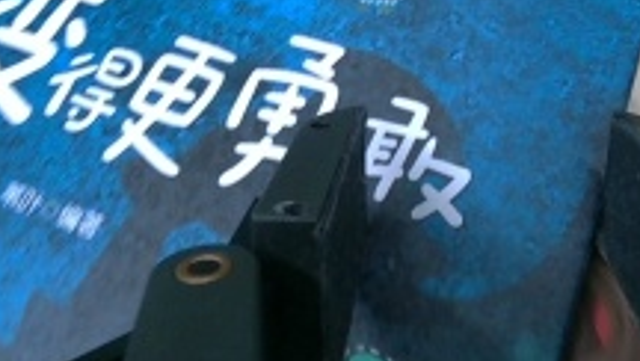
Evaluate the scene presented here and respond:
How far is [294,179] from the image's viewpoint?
0.076 meters

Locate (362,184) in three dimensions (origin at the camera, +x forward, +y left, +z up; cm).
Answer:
(9.0, -0.6, -0.1)

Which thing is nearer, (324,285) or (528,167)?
(324,285)

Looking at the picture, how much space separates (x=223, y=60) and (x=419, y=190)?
0.143ft

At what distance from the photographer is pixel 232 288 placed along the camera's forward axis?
0.064 m

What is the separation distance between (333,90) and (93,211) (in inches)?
1.61

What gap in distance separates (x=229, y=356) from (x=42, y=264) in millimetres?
58

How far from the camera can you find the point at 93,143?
11.0cm

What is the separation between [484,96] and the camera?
0.099 metres

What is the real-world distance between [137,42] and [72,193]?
3.1 centimetres

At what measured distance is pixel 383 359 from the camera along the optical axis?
87 mm

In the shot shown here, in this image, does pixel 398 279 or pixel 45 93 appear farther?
pixel 45 93

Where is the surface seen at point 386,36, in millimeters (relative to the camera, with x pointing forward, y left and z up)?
(110, -12, 25)

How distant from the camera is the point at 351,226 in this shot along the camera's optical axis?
82 mm

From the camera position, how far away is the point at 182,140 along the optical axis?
107 mm

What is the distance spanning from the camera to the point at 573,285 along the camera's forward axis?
0.085 metres

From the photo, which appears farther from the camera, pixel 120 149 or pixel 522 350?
pixel 120 149
